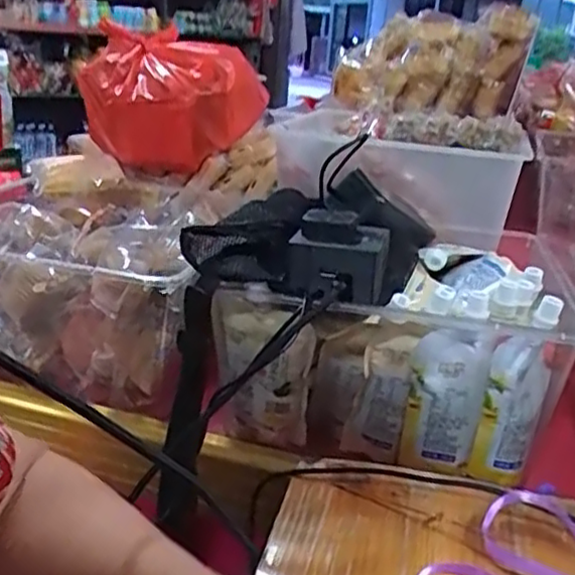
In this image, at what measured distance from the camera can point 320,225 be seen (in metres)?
0.538

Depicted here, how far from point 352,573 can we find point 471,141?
0.610m

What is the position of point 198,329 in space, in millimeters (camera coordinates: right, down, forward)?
(-68, 32, 524)

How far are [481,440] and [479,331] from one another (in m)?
0.086

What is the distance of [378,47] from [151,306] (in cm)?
68.5

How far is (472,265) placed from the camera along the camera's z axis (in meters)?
0.632

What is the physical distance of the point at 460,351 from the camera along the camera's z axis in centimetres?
52.9

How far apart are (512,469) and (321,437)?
16.8cm

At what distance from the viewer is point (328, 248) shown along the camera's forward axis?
1.665 feet

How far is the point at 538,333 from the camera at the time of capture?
0.497 meters

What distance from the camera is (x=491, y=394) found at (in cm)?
51.5

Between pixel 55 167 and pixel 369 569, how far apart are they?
60.5 cm

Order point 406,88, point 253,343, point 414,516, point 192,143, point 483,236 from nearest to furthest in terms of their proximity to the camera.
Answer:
point 414,516 → point 253,343 → point 483,236 → point 192,143 → point 406,88

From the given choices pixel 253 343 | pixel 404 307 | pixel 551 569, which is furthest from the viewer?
pixel 253 343

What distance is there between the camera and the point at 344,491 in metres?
0.454

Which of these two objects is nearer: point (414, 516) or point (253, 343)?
point (414, 516)

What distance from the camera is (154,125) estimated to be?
794mm

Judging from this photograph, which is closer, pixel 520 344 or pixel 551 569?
pixel 551 569

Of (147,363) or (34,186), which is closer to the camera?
(147,363)

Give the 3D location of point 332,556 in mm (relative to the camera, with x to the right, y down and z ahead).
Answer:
(26, 154, 394)

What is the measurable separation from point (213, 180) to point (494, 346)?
1.437 feet

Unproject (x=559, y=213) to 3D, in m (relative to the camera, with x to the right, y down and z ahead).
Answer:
(0.453, -0.123, 1.148)

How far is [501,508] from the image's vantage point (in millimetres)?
434
